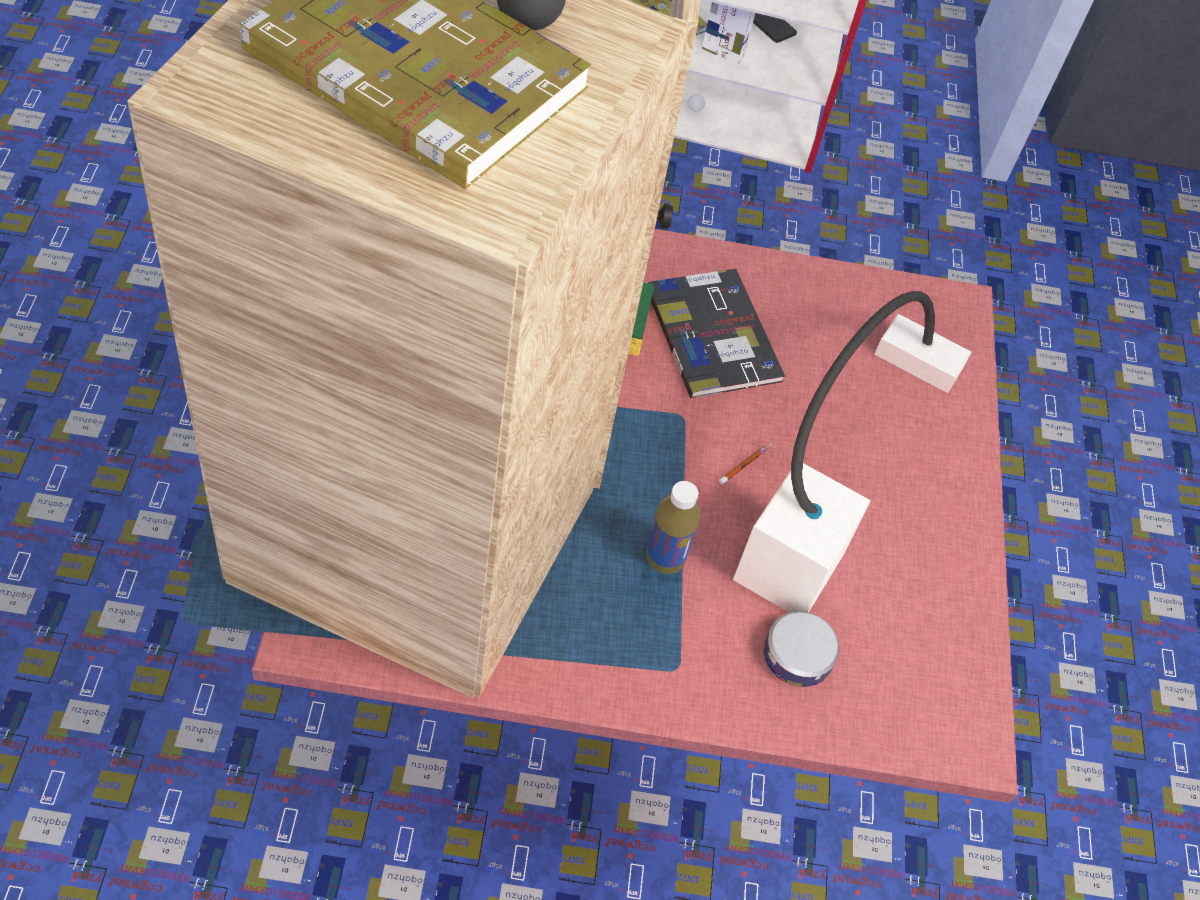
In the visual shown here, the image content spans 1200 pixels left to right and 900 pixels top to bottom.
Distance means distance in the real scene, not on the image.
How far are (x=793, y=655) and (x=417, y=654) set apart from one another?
1.411 ft

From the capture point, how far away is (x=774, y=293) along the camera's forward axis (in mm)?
2011

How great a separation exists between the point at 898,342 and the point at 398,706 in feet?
3.657

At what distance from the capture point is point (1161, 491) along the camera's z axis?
2.967 m

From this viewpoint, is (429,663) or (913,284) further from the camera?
(913,284)

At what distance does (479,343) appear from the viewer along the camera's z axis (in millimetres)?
1106

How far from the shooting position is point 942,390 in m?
1.945

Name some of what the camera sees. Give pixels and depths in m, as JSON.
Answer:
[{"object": "book", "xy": [423, 73], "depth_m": 1.089}, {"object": "pen", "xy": [744, 464], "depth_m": 1.827}]

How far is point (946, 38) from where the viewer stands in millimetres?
3743

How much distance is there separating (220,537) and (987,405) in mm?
1025

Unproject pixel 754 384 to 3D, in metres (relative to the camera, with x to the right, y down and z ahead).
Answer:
(0.206, -0.088, 1.909)

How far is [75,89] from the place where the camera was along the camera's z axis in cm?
326.6

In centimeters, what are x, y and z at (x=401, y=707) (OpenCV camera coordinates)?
(-34.7, 45.0, 249.7)

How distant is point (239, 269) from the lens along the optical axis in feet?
3.826

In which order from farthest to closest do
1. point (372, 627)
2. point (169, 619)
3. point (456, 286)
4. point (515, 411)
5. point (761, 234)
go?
point (761, 234), point (169, 619), point (372, 627), point (515, 411), point (456, 286)

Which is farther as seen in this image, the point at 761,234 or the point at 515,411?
the point at 761,234

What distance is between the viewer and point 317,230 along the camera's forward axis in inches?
42.68

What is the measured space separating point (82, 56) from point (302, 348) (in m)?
2.464
